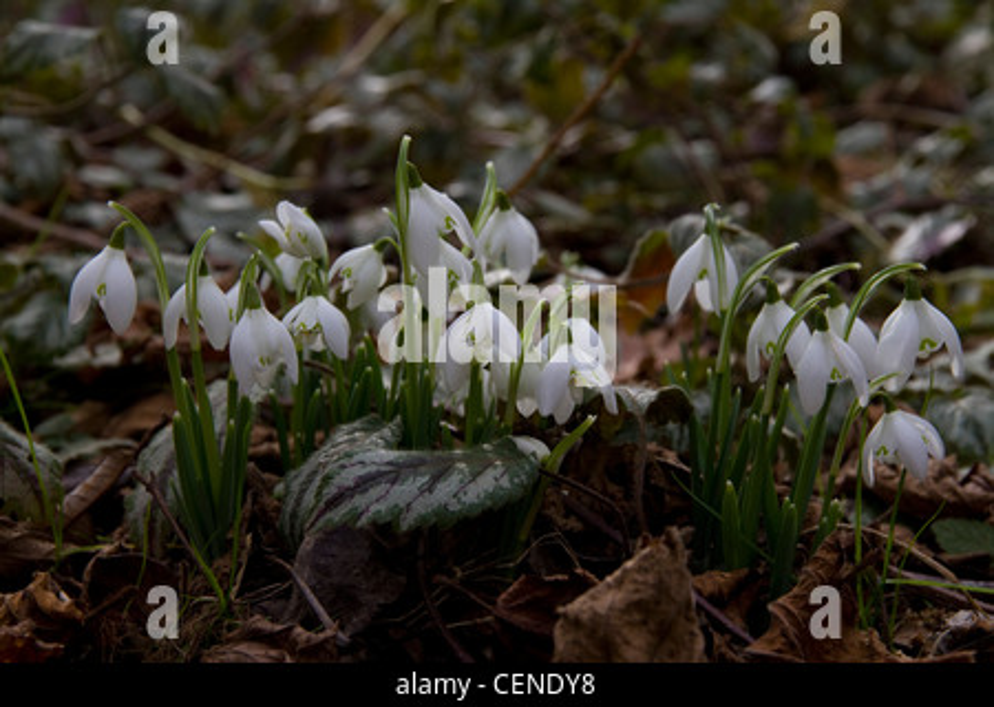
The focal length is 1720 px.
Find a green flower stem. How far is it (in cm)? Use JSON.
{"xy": [177, 378], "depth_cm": 52.6}
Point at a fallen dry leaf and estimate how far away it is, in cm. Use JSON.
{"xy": [800, 613], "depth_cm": 51.6}
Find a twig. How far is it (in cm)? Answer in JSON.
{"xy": [579, 113], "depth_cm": 85.2}
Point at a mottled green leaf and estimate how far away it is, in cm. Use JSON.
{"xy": [398, 482], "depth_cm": 49.6}
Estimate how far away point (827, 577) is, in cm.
52.6
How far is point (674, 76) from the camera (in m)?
0.998
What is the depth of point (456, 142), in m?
1.062
